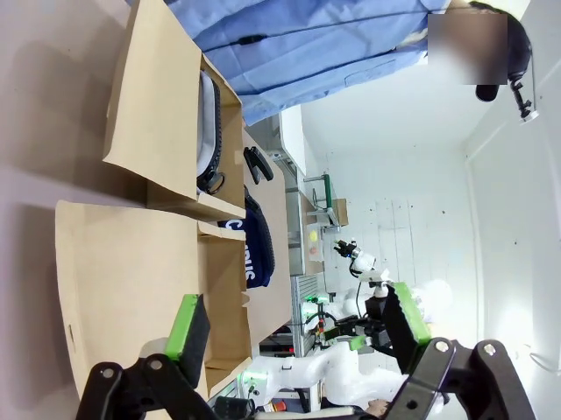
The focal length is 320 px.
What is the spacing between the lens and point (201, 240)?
0.569 meters

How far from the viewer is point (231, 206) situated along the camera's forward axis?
0.523m

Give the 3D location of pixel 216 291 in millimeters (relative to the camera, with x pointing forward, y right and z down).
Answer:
(583, -122, 146)

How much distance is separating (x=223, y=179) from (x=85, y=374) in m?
0.443

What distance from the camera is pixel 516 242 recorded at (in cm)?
240.4

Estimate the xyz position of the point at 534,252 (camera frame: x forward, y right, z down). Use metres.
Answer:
(2.130, 2.211, 0.329)

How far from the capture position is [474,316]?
297.2cm

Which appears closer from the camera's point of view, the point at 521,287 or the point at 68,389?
the point at 68,389

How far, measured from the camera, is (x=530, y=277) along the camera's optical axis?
7.049 ft

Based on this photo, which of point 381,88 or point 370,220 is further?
point 370,220

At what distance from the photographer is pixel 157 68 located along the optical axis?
0.300 meters

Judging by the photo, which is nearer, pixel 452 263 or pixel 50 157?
pixel 50 157

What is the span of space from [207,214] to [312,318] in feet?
5.596

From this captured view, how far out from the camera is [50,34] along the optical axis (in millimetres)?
244

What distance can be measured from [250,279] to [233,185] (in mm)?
242

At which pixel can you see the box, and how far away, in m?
[140, 262], 0.298 m

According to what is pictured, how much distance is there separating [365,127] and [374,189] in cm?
76.3

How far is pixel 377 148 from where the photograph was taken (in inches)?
138.89
